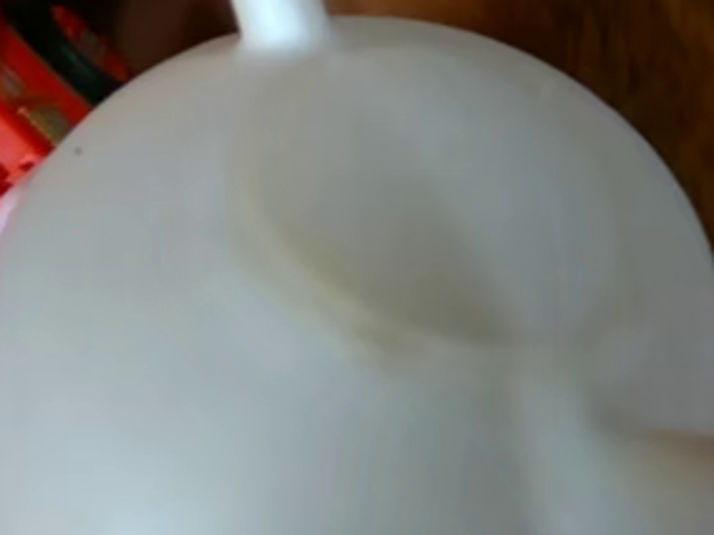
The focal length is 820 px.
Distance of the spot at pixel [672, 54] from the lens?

I'd estimate 115 millimetres.

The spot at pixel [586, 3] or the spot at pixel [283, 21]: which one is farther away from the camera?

I'd go with the spot at pixel [586, 3].

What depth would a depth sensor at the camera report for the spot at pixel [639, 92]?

Roughly 116 millimetres from the viewpoint.

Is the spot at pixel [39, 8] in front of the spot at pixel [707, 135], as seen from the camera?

No.

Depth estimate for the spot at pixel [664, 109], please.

116 millimetres or so.

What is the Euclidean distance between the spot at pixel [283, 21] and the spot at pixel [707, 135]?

Approximately 67 millimetres.

